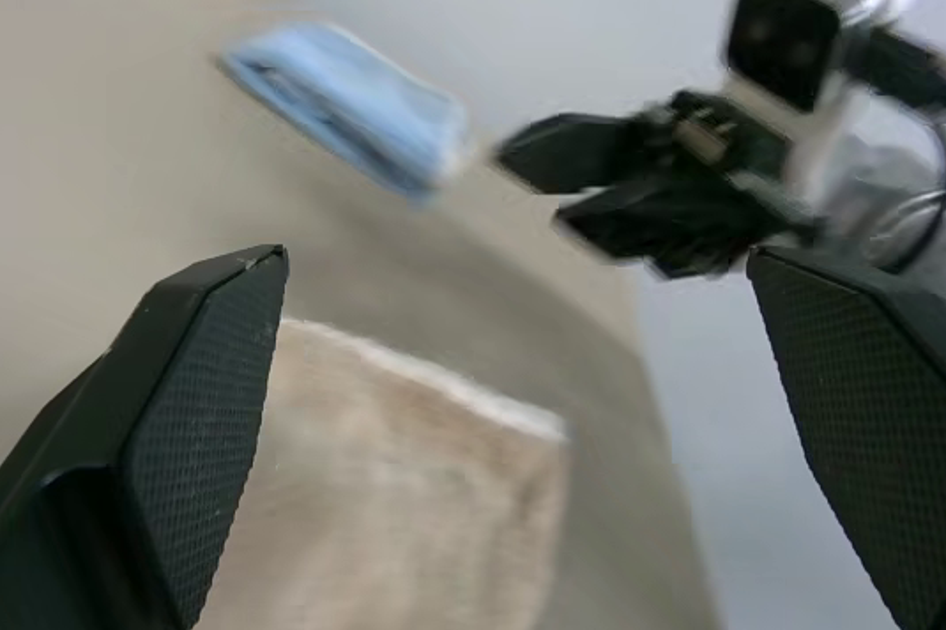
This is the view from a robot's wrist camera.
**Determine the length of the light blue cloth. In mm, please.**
approx. 159 mm

